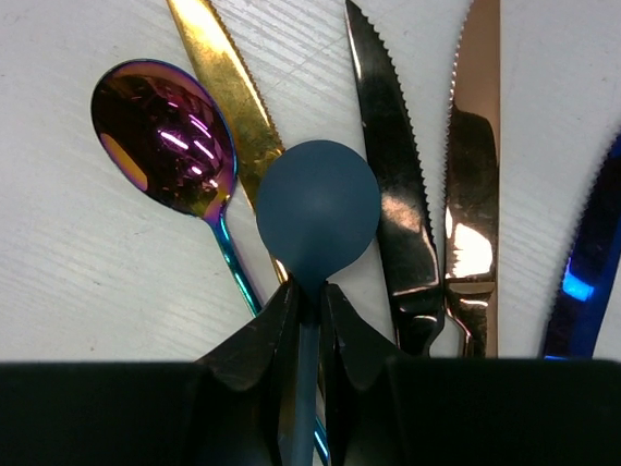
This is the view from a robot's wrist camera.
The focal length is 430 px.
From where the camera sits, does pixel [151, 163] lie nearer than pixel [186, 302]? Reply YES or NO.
YES
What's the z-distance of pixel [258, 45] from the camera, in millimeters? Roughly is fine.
143
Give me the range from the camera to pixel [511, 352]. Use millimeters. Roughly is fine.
161
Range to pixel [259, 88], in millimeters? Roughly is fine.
145
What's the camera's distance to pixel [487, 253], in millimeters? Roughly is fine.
153
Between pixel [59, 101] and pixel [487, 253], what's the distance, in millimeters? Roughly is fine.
159
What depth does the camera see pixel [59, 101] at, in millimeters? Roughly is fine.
146
